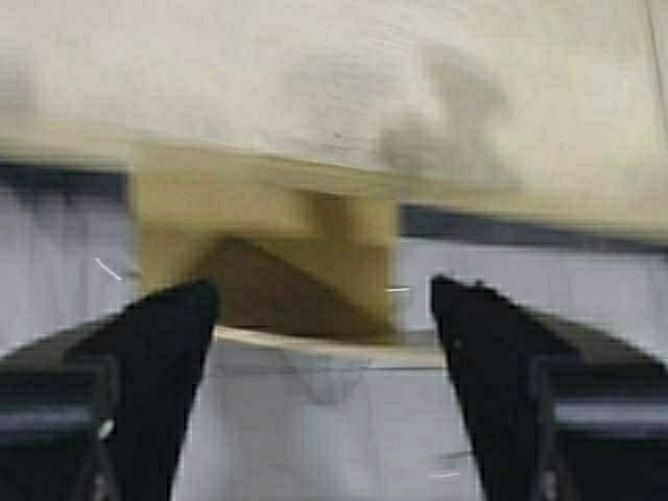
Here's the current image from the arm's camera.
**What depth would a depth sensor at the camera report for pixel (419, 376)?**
I'd say 141.1 cm.

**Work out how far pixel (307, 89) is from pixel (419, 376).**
My estimate is 87.7 cm.

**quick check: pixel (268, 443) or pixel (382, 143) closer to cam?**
Pixel (382, 143) is nearer.

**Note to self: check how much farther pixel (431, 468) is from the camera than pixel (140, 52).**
About 75.9 cm.

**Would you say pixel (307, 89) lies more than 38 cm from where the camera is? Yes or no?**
yes

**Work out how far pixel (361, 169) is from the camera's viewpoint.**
About 63.9 cm.

